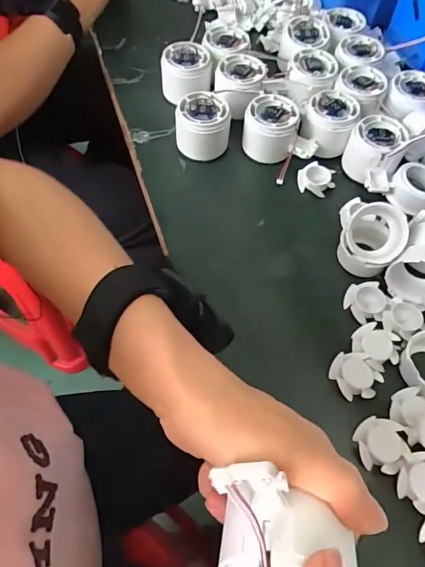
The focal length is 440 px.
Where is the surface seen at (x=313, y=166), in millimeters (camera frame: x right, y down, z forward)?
(111, -128, 484)

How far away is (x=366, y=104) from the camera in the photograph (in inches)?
19.31

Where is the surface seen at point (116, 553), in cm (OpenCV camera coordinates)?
(-10.7, 30.2, 49.1)

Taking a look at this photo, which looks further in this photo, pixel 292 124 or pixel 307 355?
pixel 292 124

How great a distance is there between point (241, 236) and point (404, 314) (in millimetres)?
171

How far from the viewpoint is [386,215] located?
1.373ft

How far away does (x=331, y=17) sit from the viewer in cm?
56.9

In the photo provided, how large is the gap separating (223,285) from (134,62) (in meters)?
0.35

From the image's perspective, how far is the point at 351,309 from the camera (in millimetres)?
401

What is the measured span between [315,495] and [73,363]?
99.6 centimetres

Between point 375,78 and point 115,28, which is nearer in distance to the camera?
point 375,78

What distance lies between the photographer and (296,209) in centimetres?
46.8

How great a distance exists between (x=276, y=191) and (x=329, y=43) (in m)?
0.22

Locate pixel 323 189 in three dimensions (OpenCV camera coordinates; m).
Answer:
(0.121, -0.102, 0.478)

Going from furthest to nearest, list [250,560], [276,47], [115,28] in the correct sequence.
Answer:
[115,28], [276,47], [250,560]

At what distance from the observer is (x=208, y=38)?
53.1 centimetres

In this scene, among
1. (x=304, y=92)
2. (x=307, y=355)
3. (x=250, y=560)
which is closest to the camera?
(x=250, y=560)

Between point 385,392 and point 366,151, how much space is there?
0.796 ft

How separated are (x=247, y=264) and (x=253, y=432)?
258 mm

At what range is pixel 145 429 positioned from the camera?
1.731 ft

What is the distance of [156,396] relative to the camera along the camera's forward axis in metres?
0.22

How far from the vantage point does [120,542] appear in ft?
1.66

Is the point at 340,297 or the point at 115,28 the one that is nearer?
the point at 340,297
